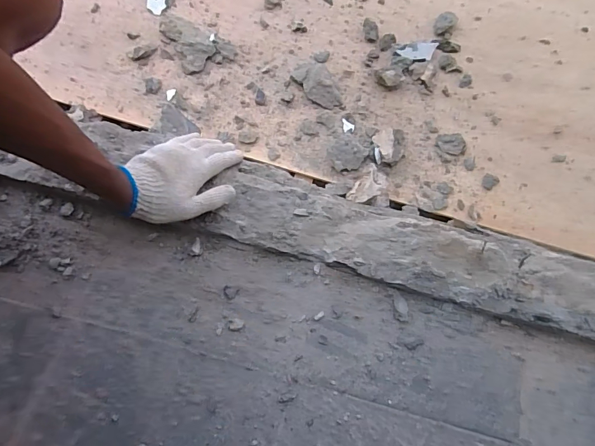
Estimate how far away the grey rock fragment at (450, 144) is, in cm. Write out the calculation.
Opposite edges: (435, 145), (466, 145)
Actual size ~ 6.2 cm
Size in pixels = 466 - 435 = 31 px
Focal length ~ 410 px
Distance from the camera = focal length * actual size / size in pixels = 410 * 6.2 / 31 = 82.0 cm
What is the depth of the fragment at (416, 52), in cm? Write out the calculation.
Opposite edges: (394, 51), (435, 50)
Actual size ~ 8.4 cm
Size in pixels = sqrt((435 - 394)**2 + (51 - 50)**2) = 41 px
Distance from the camera = focal length * actual size / size in pixels = 410 * 8.4 / 41 = 84.0 cm
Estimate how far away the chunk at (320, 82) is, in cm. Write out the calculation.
Opposite edges: (302, 63), (338, 107)
Actual size ~ 11.6 cm
Size in pixels = sqrt((338 - 302)**2 + (107 - 63)**2) = 57 px
Distance from the camera = focal length * actual size / size in pixels = 410 * 11.6 / 57 = 83.4 cm
